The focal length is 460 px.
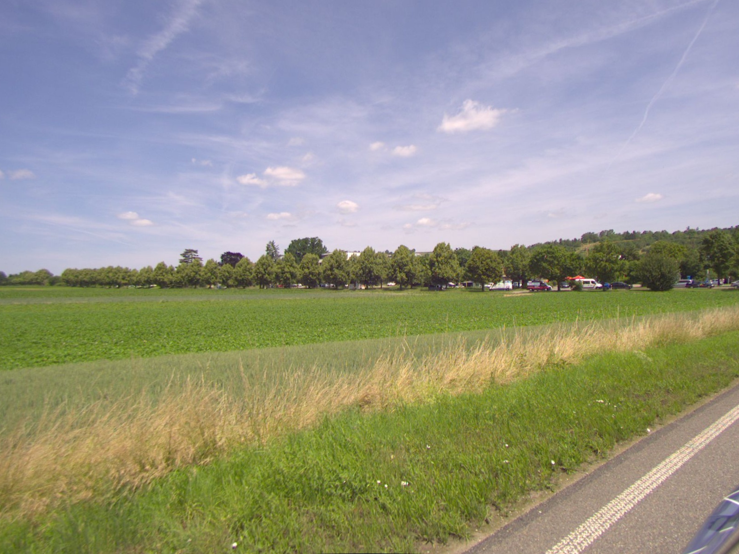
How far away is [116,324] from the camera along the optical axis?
26453 mm

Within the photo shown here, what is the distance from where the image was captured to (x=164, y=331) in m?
24.2

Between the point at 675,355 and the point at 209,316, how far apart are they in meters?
32.7

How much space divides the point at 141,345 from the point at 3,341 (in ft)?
22.5

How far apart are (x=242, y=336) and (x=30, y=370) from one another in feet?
29.3

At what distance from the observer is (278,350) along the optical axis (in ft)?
48.3

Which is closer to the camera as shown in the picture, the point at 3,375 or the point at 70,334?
the point at 3,375

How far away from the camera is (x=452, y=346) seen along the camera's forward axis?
14.9 meters

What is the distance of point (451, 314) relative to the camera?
3584 cm

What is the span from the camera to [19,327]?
81.4ft

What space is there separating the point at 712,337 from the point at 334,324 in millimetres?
18697

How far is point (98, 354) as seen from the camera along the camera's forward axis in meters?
15.9

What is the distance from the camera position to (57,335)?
2245 centimetres

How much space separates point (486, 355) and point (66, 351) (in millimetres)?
13860

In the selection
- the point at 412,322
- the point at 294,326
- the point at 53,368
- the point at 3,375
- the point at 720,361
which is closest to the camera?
the point at 720,361

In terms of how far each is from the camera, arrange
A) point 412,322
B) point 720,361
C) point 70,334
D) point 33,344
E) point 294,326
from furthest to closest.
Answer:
point 412,322 → point 294,326 → point 70,334 → point 33,344 → point 720,361

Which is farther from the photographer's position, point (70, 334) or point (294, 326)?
point (294, 326)

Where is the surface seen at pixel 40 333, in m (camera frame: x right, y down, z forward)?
(-16.20, 2.66, 22.63)

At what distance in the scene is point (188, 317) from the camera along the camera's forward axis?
3287cm

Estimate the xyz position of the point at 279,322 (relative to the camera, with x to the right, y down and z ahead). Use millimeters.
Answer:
(-5501, 2686, 28125)

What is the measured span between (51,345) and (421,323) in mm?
18309

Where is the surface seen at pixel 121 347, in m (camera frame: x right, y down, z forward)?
(-9.29, 2.56, 17.24)

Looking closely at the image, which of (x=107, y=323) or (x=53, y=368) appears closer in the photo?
(x=53, y=368)
